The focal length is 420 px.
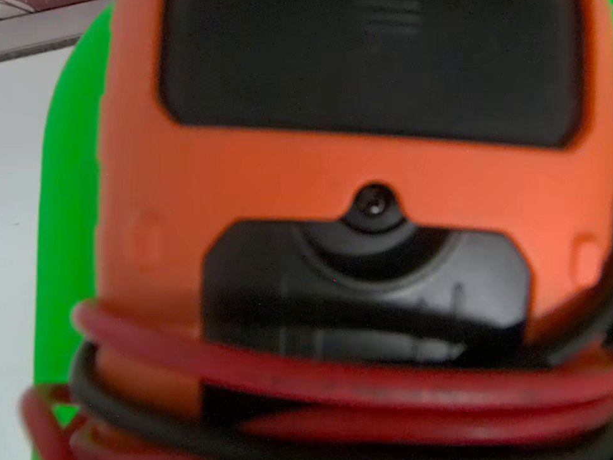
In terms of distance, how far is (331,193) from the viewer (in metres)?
0.05

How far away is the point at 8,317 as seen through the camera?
244mm

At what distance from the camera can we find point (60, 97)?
150mm

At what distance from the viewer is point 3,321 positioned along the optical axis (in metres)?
0.24

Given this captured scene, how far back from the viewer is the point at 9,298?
245 mm

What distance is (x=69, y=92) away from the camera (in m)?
0.15

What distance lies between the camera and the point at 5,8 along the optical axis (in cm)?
27.7

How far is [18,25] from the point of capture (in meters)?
0.28

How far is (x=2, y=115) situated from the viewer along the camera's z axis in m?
0.25
